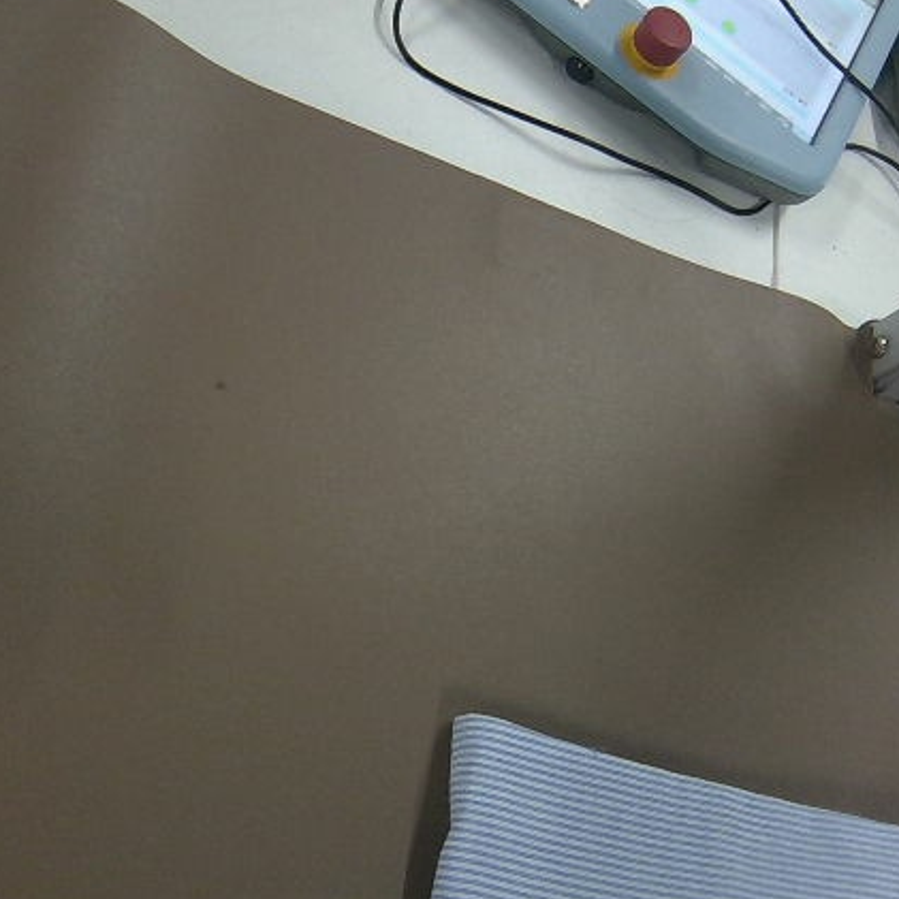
From the image, the width of the red button at [660, 35] is estimated at 1.2 inches.
